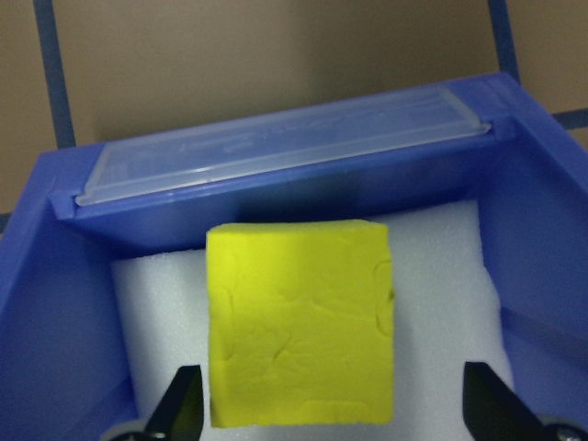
- viewer distance to the yellow block at (299, 322): 13.2 cm
- viewer distance to the surface at (548, 315): 15.7 cm
- viewer distance to the surface at (506, 421): 11.1 cm
- viewer distance to the surface at (471, 250): 19.3 cm
- viewer distance to the surface at (507, 265): 18.0 cm
- viewer distance to the surface at (267, 117): 17.9 cm
